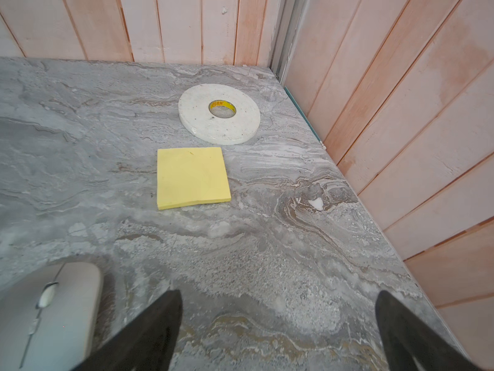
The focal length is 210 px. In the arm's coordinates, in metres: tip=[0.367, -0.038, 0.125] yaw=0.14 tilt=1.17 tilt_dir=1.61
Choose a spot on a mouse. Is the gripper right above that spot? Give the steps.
Mouse: pixel (46, 311)
Where the gripper would land: (248, 333)
Error right in the picture ≈ -0.153 m
Error up in the picture ≈ 0.006 m
Picture right, in the arm's axes = (cos(yaw), sin(yaw)) = (cos(0.14), sin(0.14)) = (0.990, 0.140)
Picture up, in the arm's axes = (-sin(yaw), cos(yaw)) = (-0.140, 0.990)
Move = error right × picture right + error up × picture up = -0.153 × (0.990, 0.140) + 0.006 × (-0.140, 0.990) = (-0.152, -0.015) m
New position = tip + move = (0.367, -0.038) + (-0.152, -0.015) = (0.215, -0.053) m
Length of the move = √((-0.152)² + (-0.015)²) = 0.153 m
Lined up (within 0.02 m)? 0.153 ≥ 0.02, so no
